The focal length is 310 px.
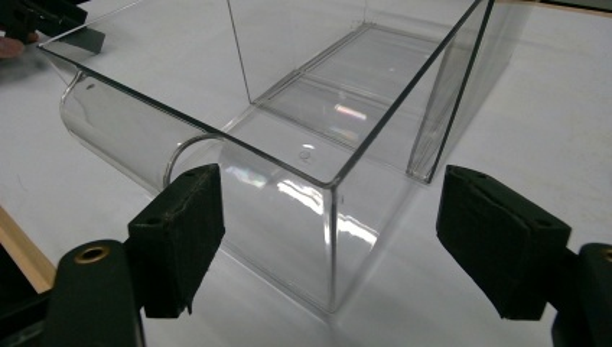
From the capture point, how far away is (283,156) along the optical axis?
218 mm

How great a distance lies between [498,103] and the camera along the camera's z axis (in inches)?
9.69

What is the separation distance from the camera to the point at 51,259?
0.174m

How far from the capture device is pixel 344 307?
0.148 m

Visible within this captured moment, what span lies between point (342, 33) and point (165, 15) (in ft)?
0.654

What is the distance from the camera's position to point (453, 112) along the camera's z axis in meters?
0.151

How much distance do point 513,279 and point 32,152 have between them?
305mm

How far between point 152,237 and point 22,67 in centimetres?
39.3

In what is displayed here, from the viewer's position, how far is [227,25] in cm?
22.1

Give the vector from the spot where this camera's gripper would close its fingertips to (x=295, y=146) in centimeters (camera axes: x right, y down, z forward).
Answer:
(-1.6, -2.5, 11.2)

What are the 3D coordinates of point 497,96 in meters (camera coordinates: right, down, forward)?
(0.156, -0.062, 0.253)

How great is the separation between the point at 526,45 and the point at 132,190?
372 mm

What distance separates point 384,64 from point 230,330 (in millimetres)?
255

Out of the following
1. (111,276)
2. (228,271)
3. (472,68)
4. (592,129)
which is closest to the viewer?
(111,276)

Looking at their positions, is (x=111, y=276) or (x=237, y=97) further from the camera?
(x=237, y=97)

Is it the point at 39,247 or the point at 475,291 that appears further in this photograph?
the point at 39,247

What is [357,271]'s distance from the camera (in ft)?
0.516

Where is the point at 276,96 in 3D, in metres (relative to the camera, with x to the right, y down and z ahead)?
(-0.025, -0.066, 0.267)

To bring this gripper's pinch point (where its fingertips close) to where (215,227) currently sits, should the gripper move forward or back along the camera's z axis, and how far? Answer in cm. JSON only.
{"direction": "back", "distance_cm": 2.2}

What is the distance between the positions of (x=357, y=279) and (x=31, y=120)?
296 millimetres

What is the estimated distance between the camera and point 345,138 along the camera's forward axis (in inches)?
8.97

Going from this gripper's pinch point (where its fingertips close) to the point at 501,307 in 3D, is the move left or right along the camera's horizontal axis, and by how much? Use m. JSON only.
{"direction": "right", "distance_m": 0.037}

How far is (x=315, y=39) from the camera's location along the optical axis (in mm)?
293

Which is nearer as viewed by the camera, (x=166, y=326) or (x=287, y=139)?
(x=166, y=326)

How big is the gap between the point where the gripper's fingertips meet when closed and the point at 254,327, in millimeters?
79

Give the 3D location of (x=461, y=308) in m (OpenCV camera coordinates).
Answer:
(0.072, 0.063, 0.145)

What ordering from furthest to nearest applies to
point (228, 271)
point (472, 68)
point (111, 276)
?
point (228, 271), point (472, 68), point (111, 276)
